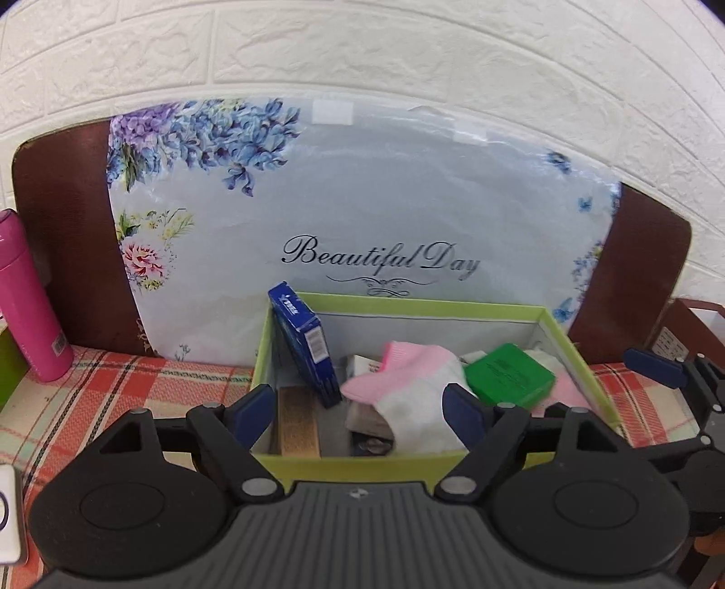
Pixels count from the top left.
Input: Is the lime green storage box near x=407, y=461 further back in the scene than the point at x=499, y=381? Return a boolean.
Output: False
Input: Who's closer to the camera, the point at x=624, y=372 or the blue carton near x=303, y=345?
Output: The blue carton near x=303, y=345
Input: I'd like to know the distance between the blue carton near x=303, y=345 and the point at x=624, y=372. Use mm.
Output: 452 mm
Input: Is the point at x=560, y=278 farther from the camera than the point at x=112, y=217, or is it the other way around?
Output: The point at x=560, y=278
